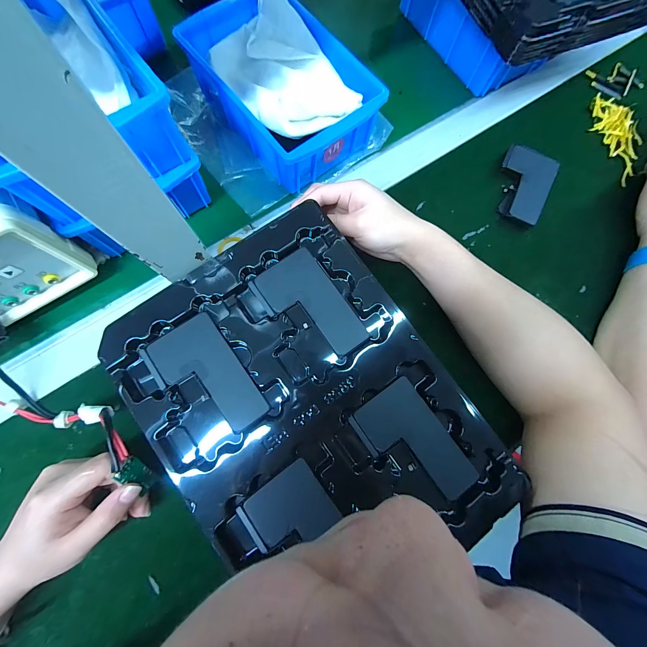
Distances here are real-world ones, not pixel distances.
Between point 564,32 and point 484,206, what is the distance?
0.576ft

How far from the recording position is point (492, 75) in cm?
34.8

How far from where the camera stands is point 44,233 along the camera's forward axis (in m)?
0.221

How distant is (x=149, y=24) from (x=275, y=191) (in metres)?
0.249

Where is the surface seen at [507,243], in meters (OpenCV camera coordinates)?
(0.213, -0.093, 0.327)

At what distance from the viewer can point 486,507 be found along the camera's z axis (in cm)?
20.9

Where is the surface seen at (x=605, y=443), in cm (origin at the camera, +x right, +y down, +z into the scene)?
(20.0, 8.5, 20.1)

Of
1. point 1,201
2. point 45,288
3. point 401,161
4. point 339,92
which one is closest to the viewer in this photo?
point 1,201

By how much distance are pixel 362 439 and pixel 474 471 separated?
9.0cm

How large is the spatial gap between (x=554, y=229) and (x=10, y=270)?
542mm

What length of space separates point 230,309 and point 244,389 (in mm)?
65

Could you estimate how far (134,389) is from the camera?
0.698 feet

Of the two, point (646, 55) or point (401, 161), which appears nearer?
point (401, 161)

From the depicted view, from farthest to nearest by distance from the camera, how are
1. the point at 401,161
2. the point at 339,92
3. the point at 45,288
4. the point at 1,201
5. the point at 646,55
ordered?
the point at 646,55, the point at 401,161, the point at 339,92, the point at 45,288, the point at 1,201

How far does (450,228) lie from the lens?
331 millimetres

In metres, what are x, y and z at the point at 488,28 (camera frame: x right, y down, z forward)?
(0.180, -0.322, 0.308)

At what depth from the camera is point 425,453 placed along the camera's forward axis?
22.1 centimetres

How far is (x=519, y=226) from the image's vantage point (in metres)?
0.333

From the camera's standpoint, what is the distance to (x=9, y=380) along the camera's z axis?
0.254 m

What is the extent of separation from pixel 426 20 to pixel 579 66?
22.1cm

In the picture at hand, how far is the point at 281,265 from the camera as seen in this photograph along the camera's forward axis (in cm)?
24.1

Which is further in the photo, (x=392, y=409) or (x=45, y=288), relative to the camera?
(x=45, y=288)
